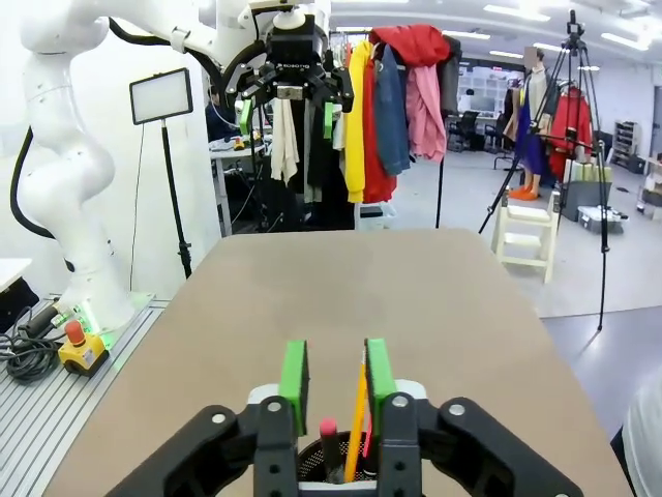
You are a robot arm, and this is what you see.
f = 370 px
- measured depth of the spot at (x=64, y=39): 48.6 cm
- depth reading for the spot at (x=291, y=25): 39.8 cm
- the spot at (x=499, y=111) / the spot at (x=123, y=150) distance: 576.6 cm
- z offset the spot at (x=123, y=150) from the spot at (x=215, y=322): 99.4 cm
